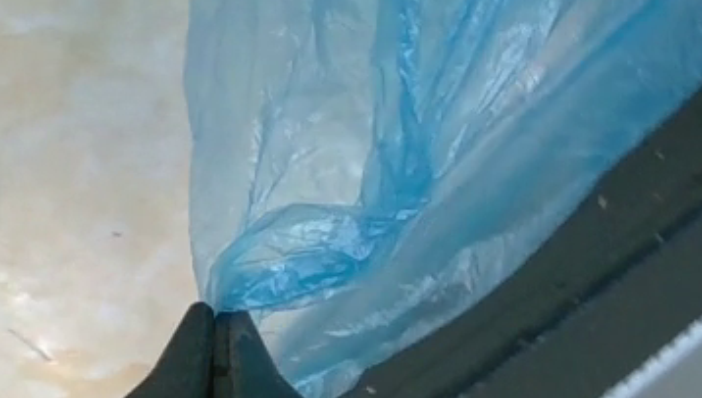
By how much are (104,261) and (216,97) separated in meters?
0.071

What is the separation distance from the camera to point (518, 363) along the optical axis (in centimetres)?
40.1

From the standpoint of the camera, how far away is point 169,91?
294mm

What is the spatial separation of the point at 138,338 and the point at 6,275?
5.5cm

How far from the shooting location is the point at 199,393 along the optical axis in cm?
10.2

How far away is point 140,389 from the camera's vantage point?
0.336 ft

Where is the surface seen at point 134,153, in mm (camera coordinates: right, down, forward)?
(-77, -16, 292)

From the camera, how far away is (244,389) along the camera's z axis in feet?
0.341

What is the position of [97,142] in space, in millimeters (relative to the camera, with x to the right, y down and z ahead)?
(-88, -20, 284)

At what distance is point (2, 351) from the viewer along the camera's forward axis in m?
0.279

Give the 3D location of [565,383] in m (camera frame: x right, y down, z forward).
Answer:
(0.099, 0.088, 0.420)

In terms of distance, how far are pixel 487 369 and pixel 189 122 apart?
0.185 meters

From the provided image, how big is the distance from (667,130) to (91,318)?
286mm

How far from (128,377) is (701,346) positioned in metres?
0.308

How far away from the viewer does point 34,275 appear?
280 millimetres

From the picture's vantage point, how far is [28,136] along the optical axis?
0.888ft

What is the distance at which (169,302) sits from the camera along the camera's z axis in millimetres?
310
